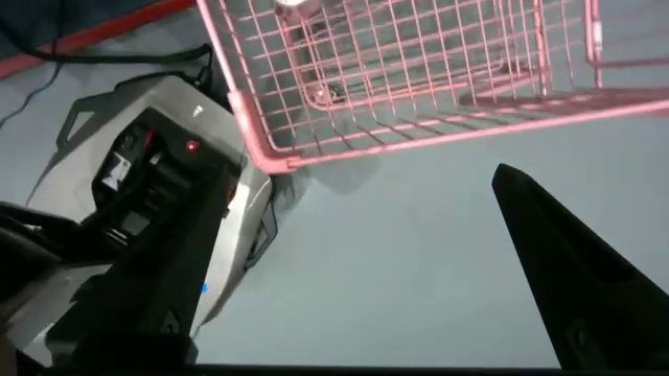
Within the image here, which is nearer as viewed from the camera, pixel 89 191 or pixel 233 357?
pixel 89 191

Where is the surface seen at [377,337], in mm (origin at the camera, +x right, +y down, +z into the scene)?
(147, 489, 1137)

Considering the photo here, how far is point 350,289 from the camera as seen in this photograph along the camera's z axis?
3.519 feet

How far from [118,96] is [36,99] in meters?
0.386

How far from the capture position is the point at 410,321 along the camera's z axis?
111.0 centimetres

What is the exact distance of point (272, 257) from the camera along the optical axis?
1040 mm

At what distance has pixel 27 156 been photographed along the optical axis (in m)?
1.021

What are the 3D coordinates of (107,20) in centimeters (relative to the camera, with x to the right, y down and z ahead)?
(-55.1, -41.6, 82.4)

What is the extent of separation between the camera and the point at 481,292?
105.8 centimetres

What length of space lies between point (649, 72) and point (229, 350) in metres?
1.514

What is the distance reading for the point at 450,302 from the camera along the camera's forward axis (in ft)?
3.530

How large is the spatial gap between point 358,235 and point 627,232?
31.54 inches

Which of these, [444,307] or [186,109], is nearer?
[186,109]

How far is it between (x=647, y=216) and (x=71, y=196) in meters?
1.570

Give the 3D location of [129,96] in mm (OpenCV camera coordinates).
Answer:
(-461, -213, 766)

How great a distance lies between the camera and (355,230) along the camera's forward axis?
3.295ft

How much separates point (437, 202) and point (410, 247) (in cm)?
15.8

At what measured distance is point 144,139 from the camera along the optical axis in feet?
2.697

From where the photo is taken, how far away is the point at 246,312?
3.663 ft

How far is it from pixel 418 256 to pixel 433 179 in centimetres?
24.3
